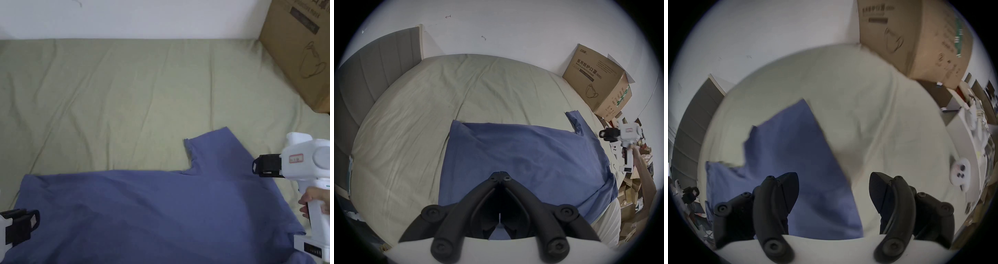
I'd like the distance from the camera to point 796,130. around 7.2 in
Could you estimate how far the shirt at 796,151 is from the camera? around 6.4 in
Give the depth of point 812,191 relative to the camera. around 5.0 in
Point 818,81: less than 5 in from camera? no
